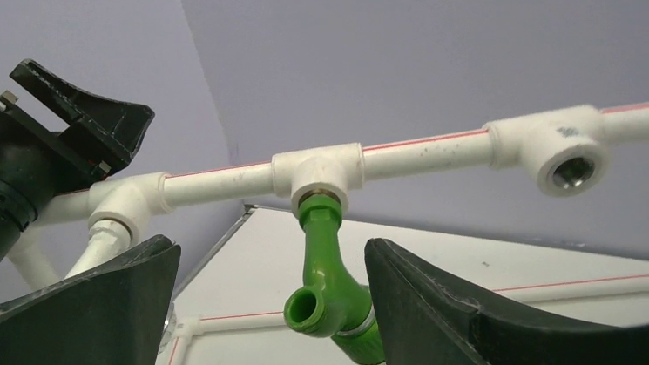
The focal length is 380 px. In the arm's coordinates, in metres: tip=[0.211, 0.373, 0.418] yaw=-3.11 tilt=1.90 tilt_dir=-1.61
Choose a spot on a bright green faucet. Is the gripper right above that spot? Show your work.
Bright green faucet: pixel (329, 312)
Going straight down, the gripper lands at: (290, 319)
Error right in the picture ≈ 0.018 m
Error up in the picture ≈ 0.001 m
Picture right, in the arm's axes = (cos(yaw), sin(yaw)) = (cos(-3.11), sin(-3.11)) = (-1.000, -0.032)
Picture up, in the arm's axes = (-sin(yaw), cos(yaw)) = (0.032, -1.000)
Move = error right × picture right + error up × picture up = 0.018 × (-1.000, -0.032) + 0.001 × (0.032, -1.000) = (-0.018, -0.002) m
Goal = tip + move = (0.211, 0.373) + (-0.018, -0.002) = (0.193, 0.371) m
Distance to move = √((-0.018)² + (-0.002)²) = 0.018 m
Lined up (within 0.02 m)? 0.018 < 0.02, so yes
